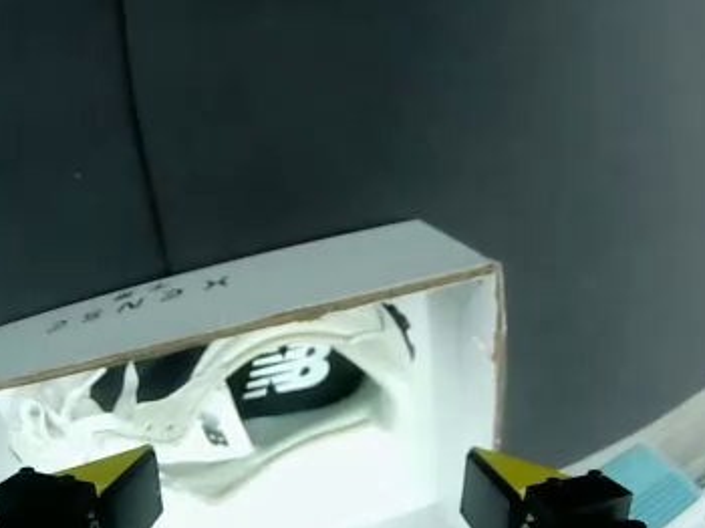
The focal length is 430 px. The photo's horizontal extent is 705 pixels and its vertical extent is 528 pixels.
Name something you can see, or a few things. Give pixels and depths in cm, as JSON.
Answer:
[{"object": "white shoebox", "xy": [192, 307], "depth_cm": 20.8}, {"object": "white-box sneaker", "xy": [272, 389], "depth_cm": 24.8}]

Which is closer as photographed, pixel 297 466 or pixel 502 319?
pixel 502 319

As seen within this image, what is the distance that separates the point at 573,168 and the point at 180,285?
302mm

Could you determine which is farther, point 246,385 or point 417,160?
point 417,160

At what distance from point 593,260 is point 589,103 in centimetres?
13.5

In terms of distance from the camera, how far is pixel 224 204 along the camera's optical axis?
0.257m

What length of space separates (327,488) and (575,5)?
0.463 metres

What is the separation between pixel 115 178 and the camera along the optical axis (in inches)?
9.29

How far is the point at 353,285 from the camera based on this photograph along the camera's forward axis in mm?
202

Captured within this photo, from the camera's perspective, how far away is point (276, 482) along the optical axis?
0.322 meters

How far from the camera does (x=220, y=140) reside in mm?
245

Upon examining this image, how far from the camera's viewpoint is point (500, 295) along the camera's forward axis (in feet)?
0.657

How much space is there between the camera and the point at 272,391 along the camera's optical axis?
248 millimetres

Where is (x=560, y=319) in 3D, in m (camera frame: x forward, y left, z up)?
(0.344, -0.186, -0.046)

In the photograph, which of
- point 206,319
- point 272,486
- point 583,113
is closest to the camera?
point 206,319

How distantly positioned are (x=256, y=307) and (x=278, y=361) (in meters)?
0.062

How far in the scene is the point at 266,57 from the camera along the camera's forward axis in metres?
0.237

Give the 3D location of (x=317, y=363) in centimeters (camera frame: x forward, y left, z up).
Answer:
(24.7, 2.1, -5.9)
